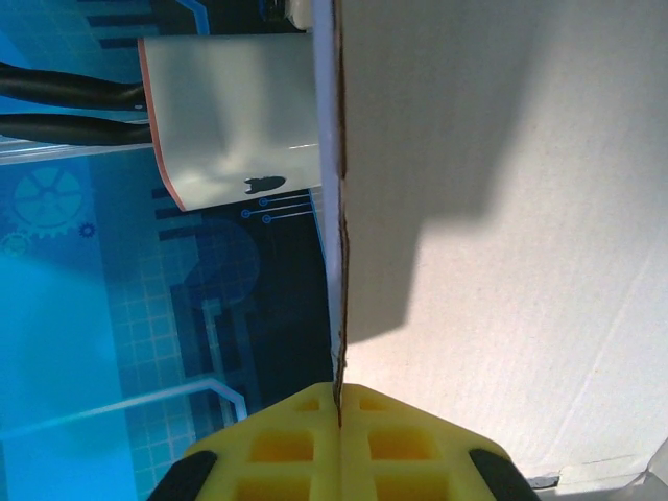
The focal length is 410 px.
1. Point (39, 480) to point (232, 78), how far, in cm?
Roughly 74.0 cm.
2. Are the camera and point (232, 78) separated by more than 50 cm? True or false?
False.
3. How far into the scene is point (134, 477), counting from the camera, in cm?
Roughly 69.8 cm.
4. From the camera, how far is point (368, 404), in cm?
Roughly 8.1 cm.
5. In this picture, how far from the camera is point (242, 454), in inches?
Roughly 2.5 in.
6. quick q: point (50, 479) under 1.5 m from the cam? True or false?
True.
